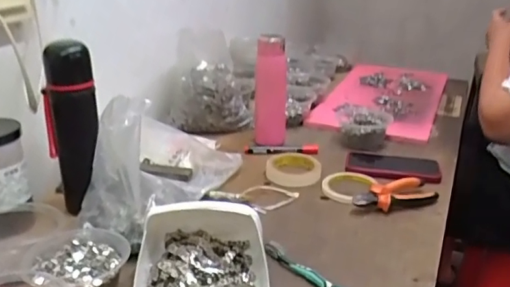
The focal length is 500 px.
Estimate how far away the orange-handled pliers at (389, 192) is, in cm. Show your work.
Edge pixels: (356, 206), (436, 192)
True size parallel to the image plane ≈ 12.9 cm
Apparent size = √((436 - 356)² + (206 - 192)²) = 81 px
Depth = focal length · true size / apparent size = 500 · 12.9 / 81 = 79.6 cm
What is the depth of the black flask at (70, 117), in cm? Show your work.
Edge pixels: (55, 41), (77, 213)
True size parallel to the image plane ≈ 25.6 cm
Apparent size = √((77 - 55)² + (213 - 41)²) = 173 px
Depth = focal length · true size / apparent size = 500 · 25.6 / 173 = 74.0 cm
